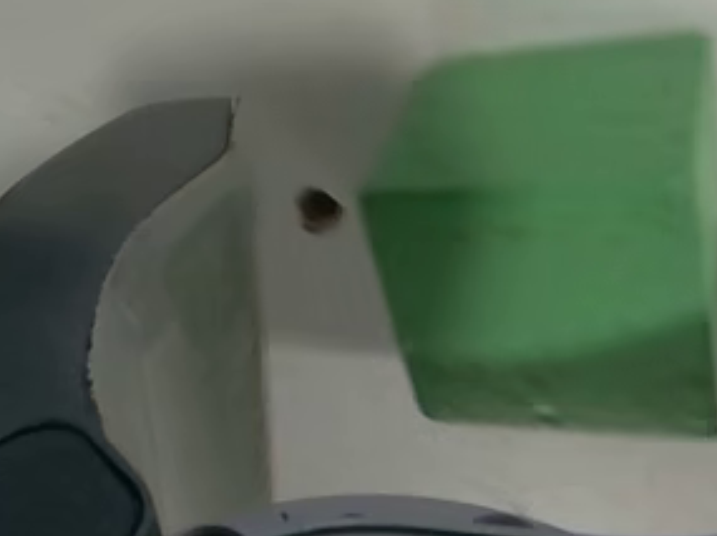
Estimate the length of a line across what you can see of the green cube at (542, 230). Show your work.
Physical span ~ 5.5 cm
Endpoints: (542, 46), (542, 424)
Apparent span = 424 - 46 = 378 px
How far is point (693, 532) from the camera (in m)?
0.193
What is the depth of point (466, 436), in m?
0.204
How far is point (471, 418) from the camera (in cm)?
14.2
